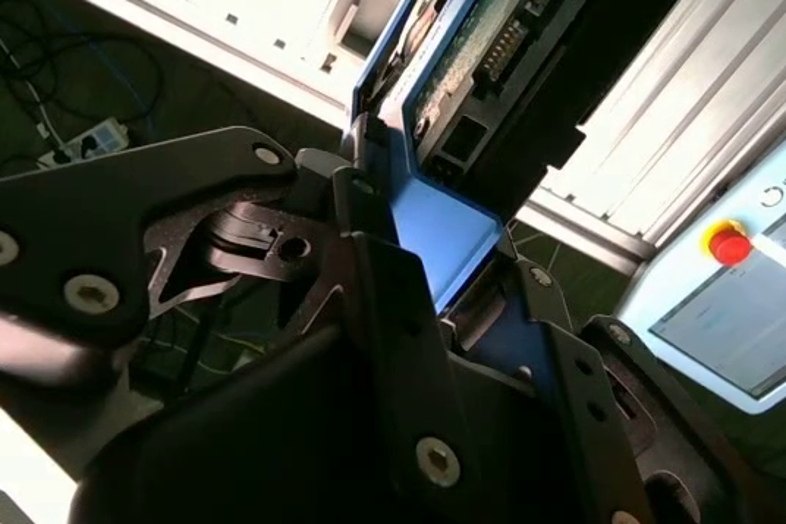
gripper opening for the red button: 28 mm
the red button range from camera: 467 mm
